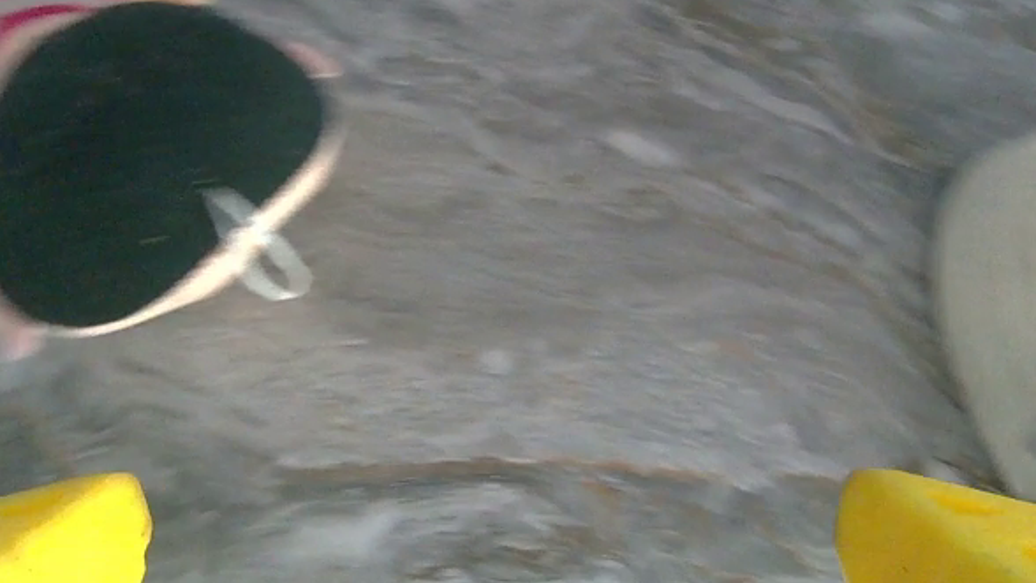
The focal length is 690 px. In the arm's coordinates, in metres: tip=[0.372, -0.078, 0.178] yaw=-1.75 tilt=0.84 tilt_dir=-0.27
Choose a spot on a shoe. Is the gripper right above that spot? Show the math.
Shoe: at (987, 309)
Spot straight below the gripper: (448, 527)
Offset right in the picture ≈ 0.205 m
Offset up in the picture ≈ 0.077 m
Picture right, in the arm's axes = (cos(yaw), sin(yaw)) = (cos(-1.75), sin(-1.75)) = (-0.178, -0.984)
Picture up, in the arm's axes = (-sin(yaw), cos(yaw)) = (0.984, -0.178)
Move = offset right · picture right + offset up · picture up = 0.205 · (-0.178, -0.984) + 0.077 · (0.984, -0.178) = (0.039, -0.215) m
Goal = tip + move = (0.372, -0.078) + (0.039, -0.215) = (0.411, -0.293) m
Length of the move = √(0.039² + (-0.215)²) = 0.219 m
Lined up (within 0.02 m)? 0.219 ≥ 0.02, so no
